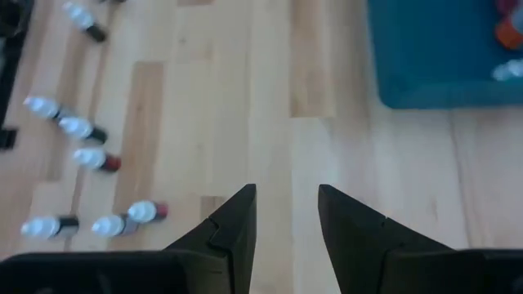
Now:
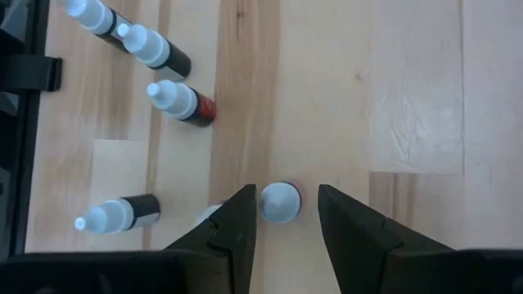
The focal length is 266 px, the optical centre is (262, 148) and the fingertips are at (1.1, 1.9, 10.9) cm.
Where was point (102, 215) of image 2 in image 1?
[37, 228]
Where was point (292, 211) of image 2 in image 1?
[148, 218]
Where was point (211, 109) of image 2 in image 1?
[117, 162]
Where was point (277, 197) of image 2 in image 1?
[142, 210]
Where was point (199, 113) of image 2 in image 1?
[108, 164]
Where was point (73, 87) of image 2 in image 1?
[23, 149]
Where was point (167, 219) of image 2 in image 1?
[83, 231]
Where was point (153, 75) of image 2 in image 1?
[81, 143]
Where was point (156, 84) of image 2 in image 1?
[83, 149]
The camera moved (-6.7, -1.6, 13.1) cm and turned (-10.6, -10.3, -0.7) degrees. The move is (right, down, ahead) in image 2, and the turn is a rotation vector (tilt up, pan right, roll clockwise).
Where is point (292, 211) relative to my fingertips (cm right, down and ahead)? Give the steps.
Match in image 1: (148, 218)
Lens distortion: small
Without the rotation = (148, 218) rotated by (10.6, 10.3, 0.7) degrees = (203, 164)
Shift in x = 203 − 292 = -89 px
Pixels from centre = 203 − 262 = -59 px
Depth = (focal length × move right − pixels from centre × move ahead) / shift = (266 × (-6.7) − (-59) × 13.1) / (-89) = (-1782.2 − (-772.9)) / (-89) = -1009.3 / (-89) = 11.3 cm
Right of the camera = (x − centre x) × depth / focal length = (292 − 262) × 11.3 / 266 = 1.3 cm
Down from the camera = (y − centre y) × depth / focal length = (211 − 148) × 11.3 / 266 = 2.7 cm
From the fingertips = (right, down, depth) − fingertips = (1.3, 2.7, 11.3) − (1.1, 1.9, 10.9) = (0.2, 0.8, 0.4) cm
Would closing now pinch that exact spot? yes
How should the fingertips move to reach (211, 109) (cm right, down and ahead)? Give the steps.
Match in image 1: (117, 162)
Lens distortion: small
Without the rotation = (117, 162) rotated by (10.6, 10.3, 0.7) degrees = (173, 112)
Shift in x = 173 − 211 = -38 px
Pixels from centre = 173 − 262 = -89 px
Depth = (focal length × move right − pixels from centre × move ahead) / shift = (266 × (-6.7) − (-89) × 13.1) / (-38) = (-1782.2 − (-1165.9)) / (-38) = -616.3 / (-38) = 16.2 cm
Right of the camera = (x − centre x) × depth / focal length = (211 − 262) × 16.2 / 266 = -3.1 cm
Down from the camera = (y − centre y) × depth / focal length = (109 − 148) × 16.2 / 266 = -2.4 cm
From the fingertips = (right, down, depth) − fingertips = (-3.1, -2.4, 16.2) − (1.1, 1.9, 10.9) = (-4.2, -4.3, 5.3) cm
Would closing now pinch that exact spot? no
